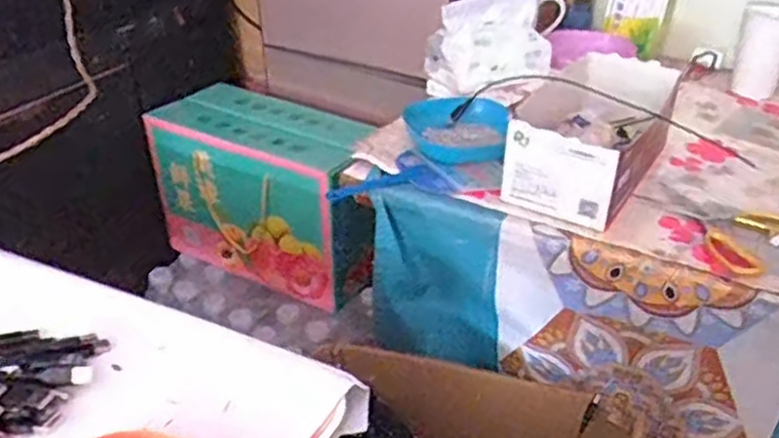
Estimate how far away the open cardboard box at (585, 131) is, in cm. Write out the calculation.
Endpoints: (612, 55), (561, 221)
Actual size ≈ 20.3 cm
Size in the image = √((612 − 561)² + (221 − 55)²) = 174 px
Focal length ≈ 720 px
Distance = focal length × actual size ÷ size in the image = 720 × 20.3 ÷ 174 = 84.0 cm
